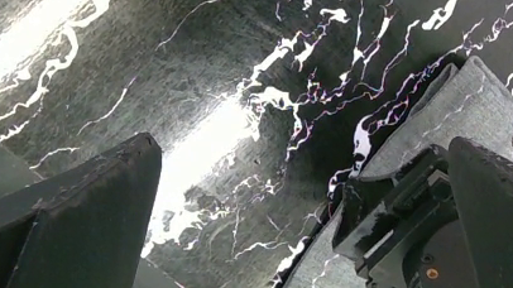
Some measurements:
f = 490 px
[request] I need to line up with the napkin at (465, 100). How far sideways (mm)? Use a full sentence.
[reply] The left/right displacement of the napkin at (465, 100) relative to the tool tip is 129 mm right.
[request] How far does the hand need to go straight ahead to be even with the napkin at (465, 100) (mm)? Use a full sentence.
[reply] The gripper's remaining advance to be level with the napkin at (465, 100) is 179 mm.
